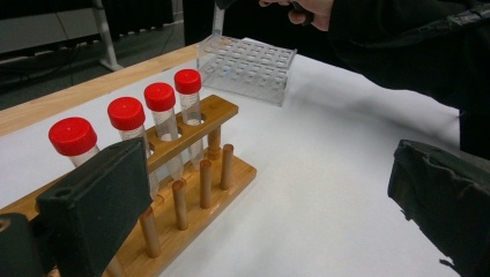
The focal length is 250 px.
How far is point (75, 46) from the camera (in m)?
1.918
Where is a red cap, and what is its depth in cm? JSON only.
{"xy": [72, 135], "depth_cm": 13.2}
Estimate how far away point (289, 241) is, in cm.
23.9
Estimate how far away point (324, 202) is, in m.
0.279
